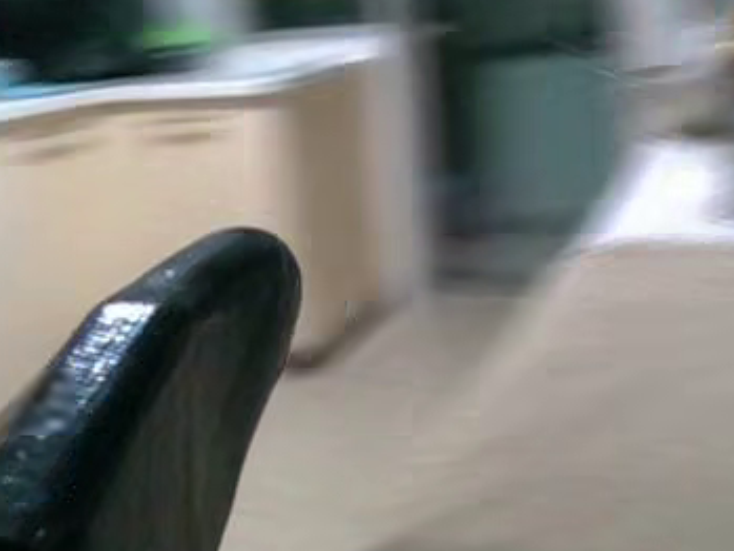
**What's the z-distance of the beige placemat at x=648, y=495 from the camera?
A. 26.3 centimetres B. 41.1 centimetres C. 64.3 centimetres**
A.

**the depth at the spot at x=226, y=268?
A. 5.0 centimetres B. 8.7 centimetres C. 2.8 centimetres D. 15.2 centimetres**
B.

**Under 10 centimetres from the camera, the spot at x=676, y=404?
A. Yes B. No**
B.

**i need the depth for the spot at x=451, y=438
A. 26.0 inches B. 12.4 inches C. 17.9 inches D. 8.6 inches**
B.

